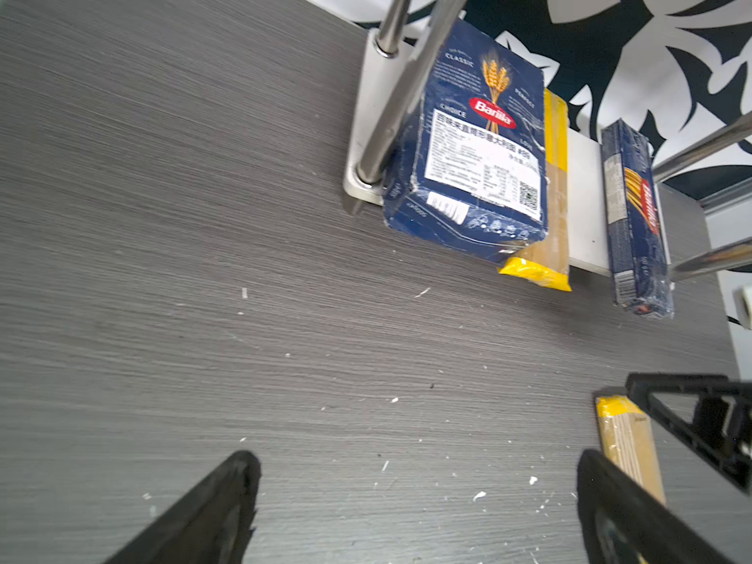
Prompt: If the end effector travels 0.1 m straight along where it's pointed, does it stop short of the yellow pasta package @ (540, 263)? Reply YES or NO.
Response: YES

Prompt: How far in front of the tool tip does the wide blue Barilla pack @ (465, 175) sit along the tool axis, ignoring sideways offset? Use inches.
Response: Roughly 9.0 in ahead of the tips.

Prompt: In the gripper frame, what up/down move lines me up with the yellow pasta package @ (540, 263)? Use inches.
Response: The up/down move of the end effector in its own frame that lines it up with the yellow pasta package @ (540, 263) is 1.9 in down.

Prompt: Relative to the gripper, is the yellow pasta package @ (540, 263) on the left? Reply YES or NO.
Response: NO

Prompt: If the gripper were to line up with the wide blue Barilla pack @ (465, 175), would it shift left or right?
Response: Going by the photo, right.

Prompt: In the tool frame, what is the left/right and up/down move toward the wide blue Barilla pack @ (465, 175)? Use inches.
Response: Move the gripper 1.8 in to the right and 1.5 in up.

